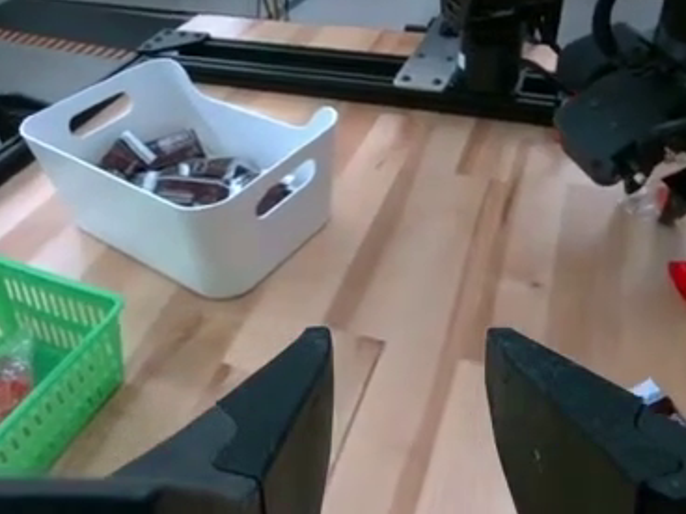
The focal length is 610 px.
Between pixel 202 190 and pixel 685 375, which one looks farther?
pixel 202 190

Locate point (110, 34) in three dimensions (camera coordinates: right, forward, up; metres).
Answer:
(-1.194, 3.100, 1.147)

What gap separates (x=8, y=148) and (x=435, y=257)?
38.3cm

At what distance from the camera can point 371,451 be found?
0.305 m

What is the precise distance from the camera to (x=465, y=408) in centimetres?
32.1

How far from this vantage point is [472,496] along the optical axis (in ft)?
0.932

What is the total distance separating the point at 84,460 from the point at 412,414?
17.1 cm

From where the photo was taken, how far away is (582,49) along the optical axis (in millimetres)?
399

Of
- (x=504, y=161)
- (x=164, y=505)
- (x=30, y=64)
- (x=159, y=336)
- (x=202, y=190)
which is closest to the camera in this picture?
(x=164, y=505)

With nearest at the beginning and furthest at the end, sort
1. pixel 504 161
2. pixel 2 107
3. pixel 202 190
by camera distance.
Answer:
pixel 202 190 → pixel 504 161 → pixel 2 107

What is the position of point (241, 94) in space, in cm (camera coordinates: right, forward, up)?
(-10.2, 60.9, 16.5)

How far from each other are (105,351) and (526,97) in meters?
0.411

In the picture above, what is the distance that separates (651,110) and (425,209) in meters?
0.173

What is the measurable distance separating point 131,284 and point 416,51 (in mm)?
370

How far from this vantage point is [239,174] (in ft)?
1.546

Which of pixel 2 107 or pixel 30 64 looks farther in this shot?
pixel 30 64

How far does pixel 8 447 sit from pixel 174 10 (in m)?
3.462

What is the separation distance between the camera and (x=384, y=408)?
1.062 ft

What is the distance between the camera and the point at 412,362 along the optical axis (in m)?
0.346

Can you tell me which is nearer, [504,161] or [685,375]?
[685,375]

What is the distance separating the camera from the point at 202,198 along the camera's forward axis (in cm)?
45.3

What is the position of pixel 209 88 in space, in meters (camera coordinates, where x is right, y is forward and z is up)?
(-0.137, 0.620, 0.174)

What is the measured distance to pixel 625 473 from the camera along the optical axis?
0.198 ft
